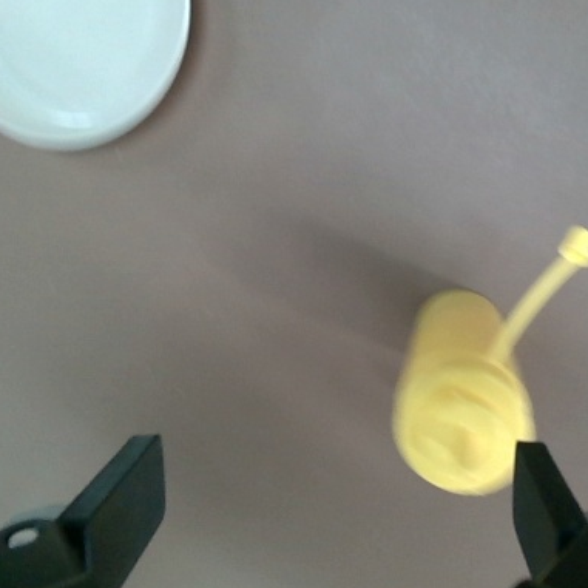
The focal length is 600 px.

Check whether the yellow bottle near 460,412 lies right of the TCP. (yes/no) Yes
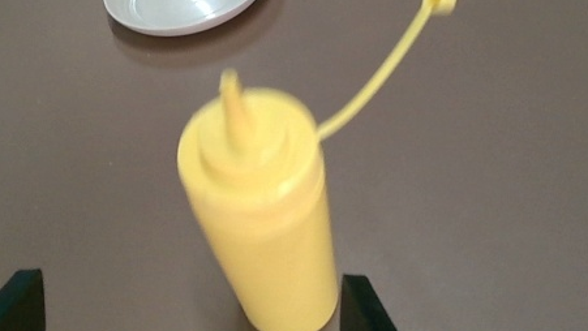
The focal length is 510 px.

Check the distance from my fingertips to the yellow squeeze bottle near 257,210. About 4 centimeters
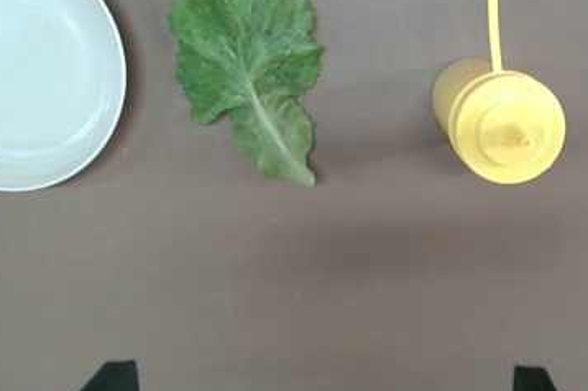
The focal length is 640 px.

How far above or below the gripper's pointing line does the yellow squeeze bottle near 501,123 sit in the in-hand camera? Up: 5 centimeters
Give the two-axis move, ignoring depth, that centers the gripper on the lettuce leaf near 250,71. Left: 8 centimeters / up: 8 centimeters
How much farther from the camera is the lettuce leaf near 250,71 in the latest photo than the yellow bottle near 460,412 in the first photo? 23 centimeters
